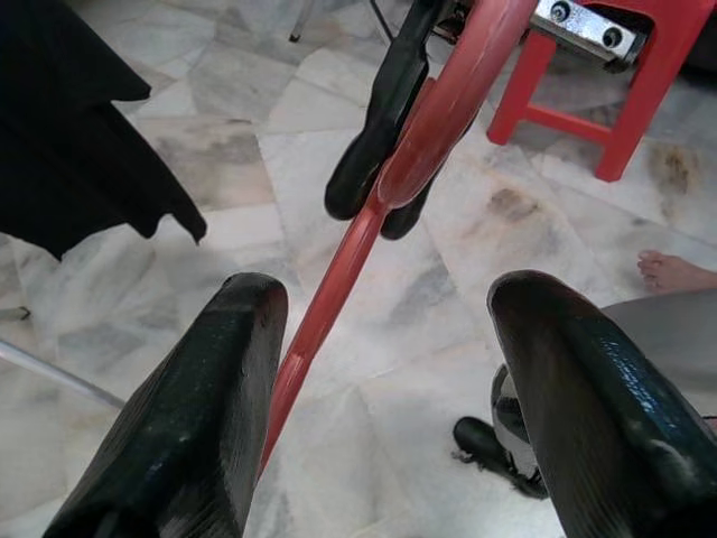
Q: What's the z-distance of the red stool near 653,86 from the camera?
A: 87.6 centimetres
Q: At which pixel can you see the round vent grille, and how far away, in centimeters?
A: I can't spot any round vent grille.
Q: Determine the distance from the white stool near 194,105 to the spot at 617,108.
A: I'd need a view that shows the white stool, and this one doesn't.
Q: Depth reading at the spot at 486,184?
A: 104.5 centimetres
